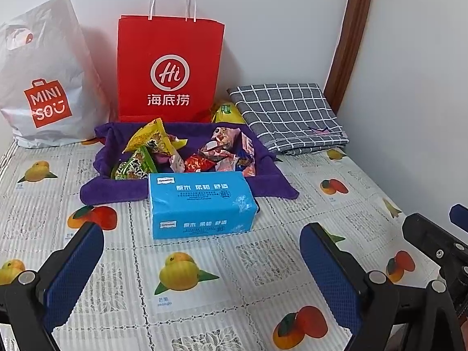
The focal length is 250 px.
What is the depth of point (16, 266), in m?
0.26
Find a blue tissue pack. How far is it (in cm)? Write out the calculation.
Location: (202, 206)
Edge pixels: (151, 207), (256, 203)
Span in pixels = √((256 − 151)² + (207 − 203)²) = 105 px
Actual span ≈ 15.2 cm
Distance = focal length × actual span ÷ span in pixels = 250 × 15.2 ÷ 105 = 36.2 cm
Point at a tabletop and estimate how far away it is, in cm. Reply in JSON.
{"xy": [190, 341], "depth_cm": 23.0}
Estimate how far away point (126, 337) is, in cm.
22.1
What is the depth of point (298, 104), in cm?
70.8
